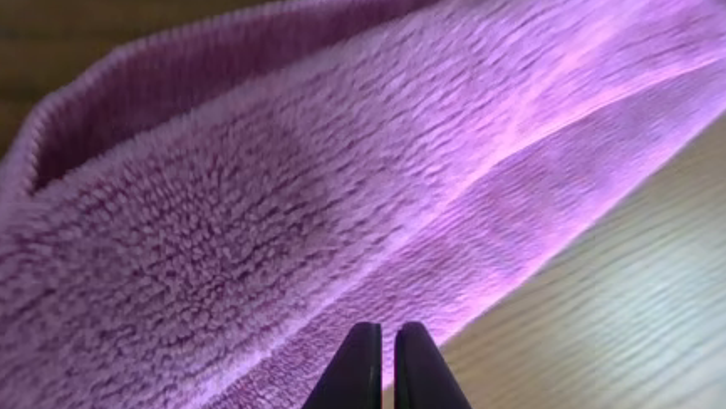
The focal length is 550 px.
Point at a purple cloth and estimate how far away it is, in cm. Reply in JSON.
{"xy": [322, 163], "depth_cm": 12.8}
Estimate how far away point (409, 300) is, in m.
0.166
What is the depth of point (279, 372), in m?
0.145
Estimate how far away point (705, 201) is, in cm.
28.5
